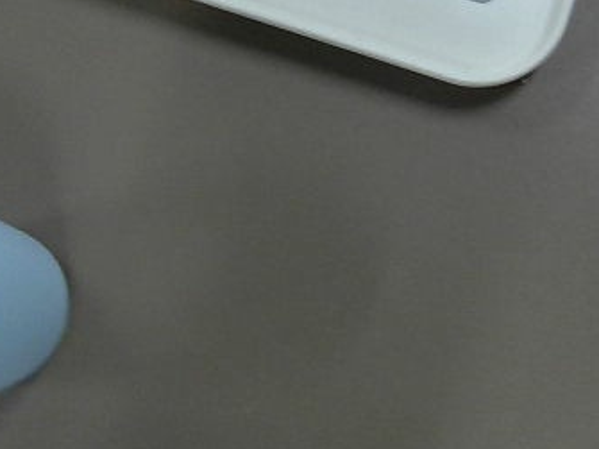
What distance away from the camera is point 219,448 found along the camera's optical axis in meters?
0.308

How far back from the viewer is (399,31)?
1.023 feet

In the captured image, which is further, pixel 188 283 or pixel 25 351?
pixel 188 283

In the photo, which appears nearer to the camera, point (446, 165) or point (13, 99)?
point (446, 165)

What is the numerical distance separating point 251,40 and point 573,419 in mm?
185

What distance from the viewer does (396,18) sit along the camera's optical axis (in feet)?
1.025

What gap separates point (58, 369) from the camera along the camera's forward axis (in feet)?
1.047

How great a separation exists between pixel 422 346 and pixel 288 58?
12.0 centimetres

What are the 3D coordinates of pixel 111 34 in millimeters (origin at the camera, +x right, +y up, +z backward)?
(-73, 74, -330)

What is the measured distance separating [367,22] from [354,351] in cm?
12.4

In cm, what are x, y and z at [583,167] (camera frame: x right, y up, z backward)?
(10.5, 2.1, -29.7)

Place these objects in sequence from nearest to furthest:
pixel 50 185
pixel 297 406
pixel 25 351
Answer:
pixel 25 351
pixel 297 406
pixel 50 185

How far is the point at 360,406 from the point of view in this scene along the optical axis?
301 mm

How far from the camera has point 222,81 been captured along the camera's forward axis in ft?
1.053

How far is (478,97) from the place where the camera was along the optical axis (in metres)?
0.306

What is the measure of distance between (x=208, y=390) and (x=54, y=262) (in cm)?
7.2

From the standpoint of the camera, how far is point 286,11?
319 mm

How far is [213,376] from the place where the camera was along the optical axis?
31.0cm

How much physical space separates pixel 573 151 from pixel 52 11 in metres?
0.209

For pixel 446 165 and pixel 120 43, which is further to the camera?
pixel 120 43

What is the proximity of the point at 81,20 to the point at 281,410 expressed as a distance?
168mm

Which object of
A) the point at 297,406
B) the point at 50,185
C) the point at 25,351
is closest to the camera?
the point at 25,351

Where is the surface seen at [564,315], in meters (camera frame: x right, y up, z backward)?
(0.096, -0.033, -0.293)
